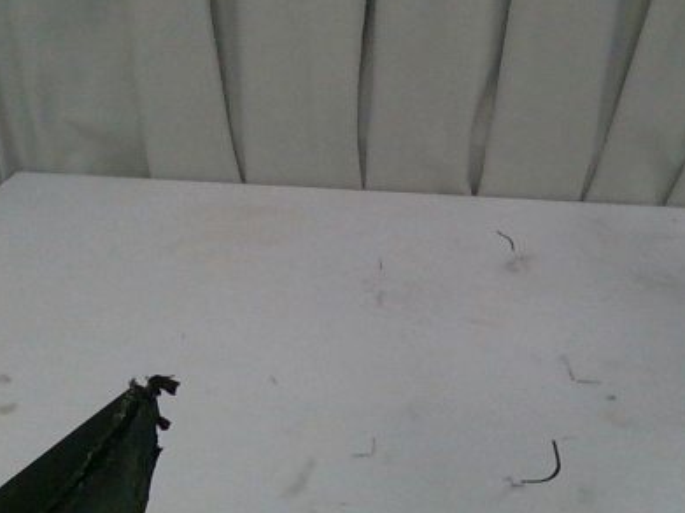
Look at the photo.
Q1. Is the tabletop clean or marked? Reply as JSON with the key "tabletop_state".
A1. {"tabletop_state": "marked"}

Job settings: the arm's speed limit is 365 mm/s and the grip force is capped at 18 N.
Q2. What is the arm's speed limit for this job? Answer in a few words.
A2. 365 mm/s

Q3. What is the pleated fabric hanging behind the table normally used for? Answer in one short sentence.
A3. It is normally used as a curtain to cover or screen off an area.

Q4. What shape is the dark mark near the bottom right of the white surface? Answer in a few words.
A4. A curved hook, like a letter J

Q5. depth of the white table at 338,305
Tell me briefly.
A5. Its depth is about 557 millimeters.

